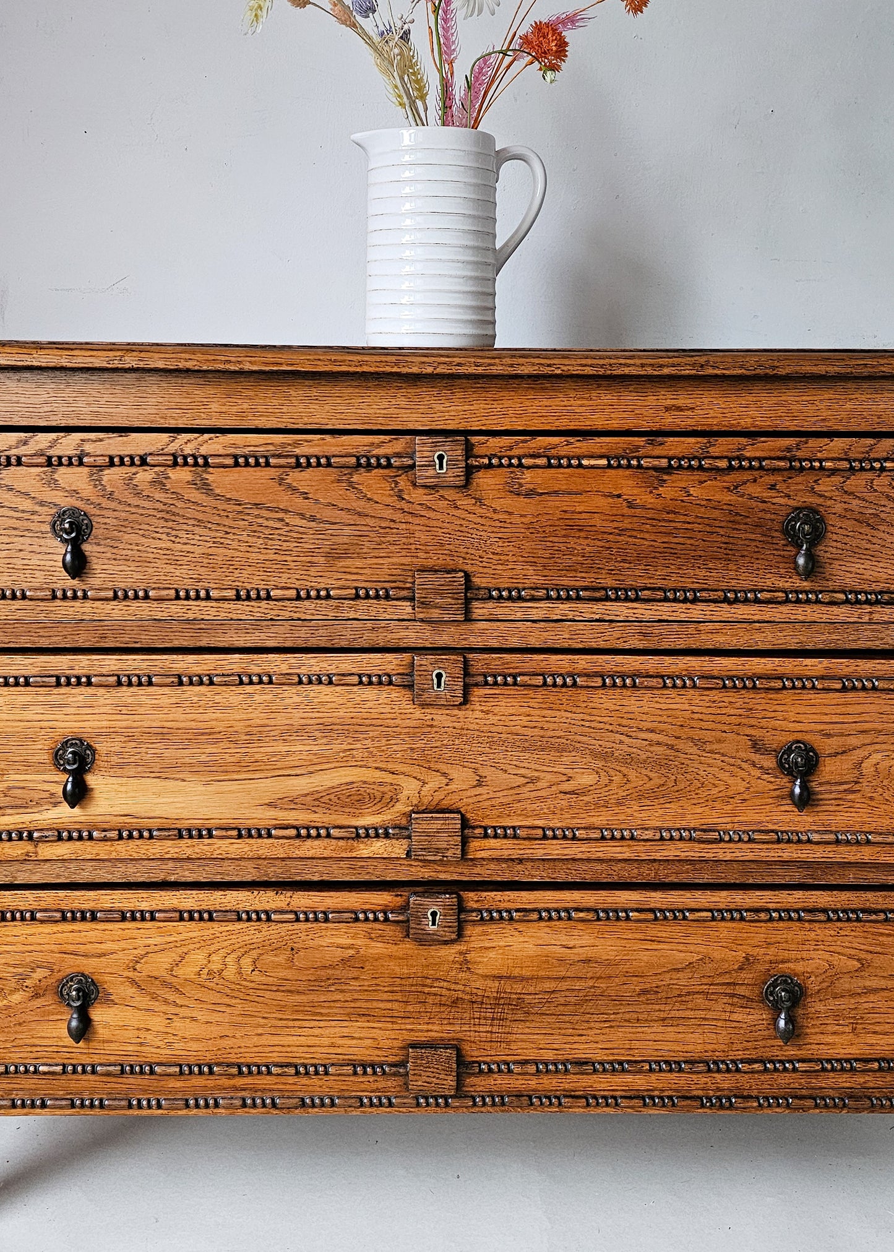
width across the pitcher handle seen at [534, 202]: 0.05 m.
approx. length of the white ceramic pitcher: 0.20 m.
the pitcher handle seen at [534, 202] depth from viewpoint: 1.66 m.
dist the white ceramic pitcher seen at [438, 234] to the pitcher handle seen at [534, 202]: 0.14 m.
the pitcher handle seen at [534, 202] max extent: 0.12 m.
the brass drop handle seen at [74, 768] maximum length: 0.06 m.
